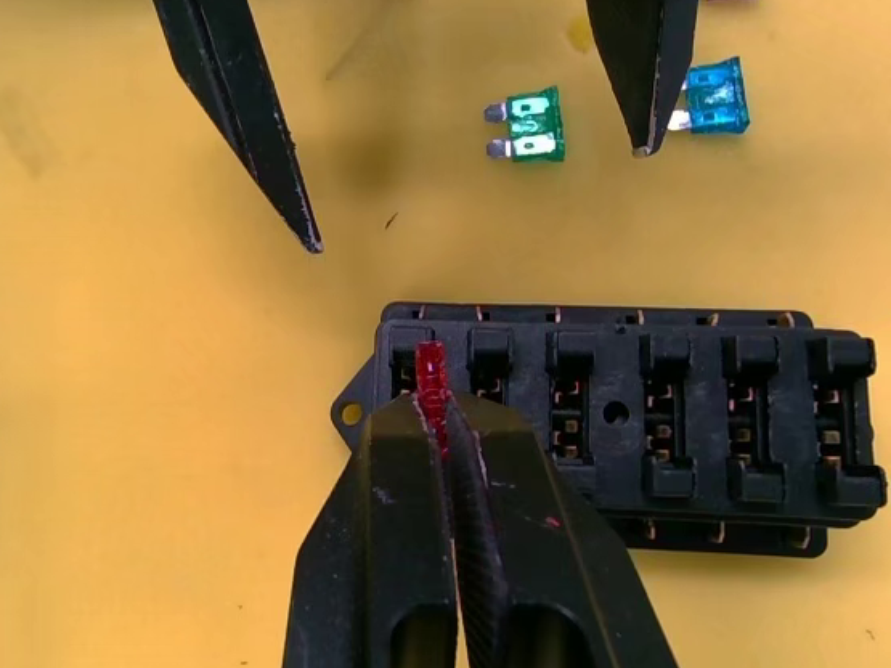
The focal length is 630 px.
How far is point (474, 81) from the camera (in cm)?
16.2
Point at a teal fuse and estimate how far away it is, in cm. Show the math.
Location: (713, 106)
Endpoints: (709, 65), (709, 134)
Span in the image = 134 - 65 = 69 px
Physical span ≈ 1.7 cm
Distance = focal length · physical span / span in the image = 630 · 1.7 / 69 = 15.5 cm
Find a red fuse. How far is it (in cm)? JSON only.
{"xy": [432, 374], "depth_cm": 10.5}
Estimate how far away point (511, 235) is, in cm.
15.4
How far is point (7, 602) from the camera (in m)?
0.145
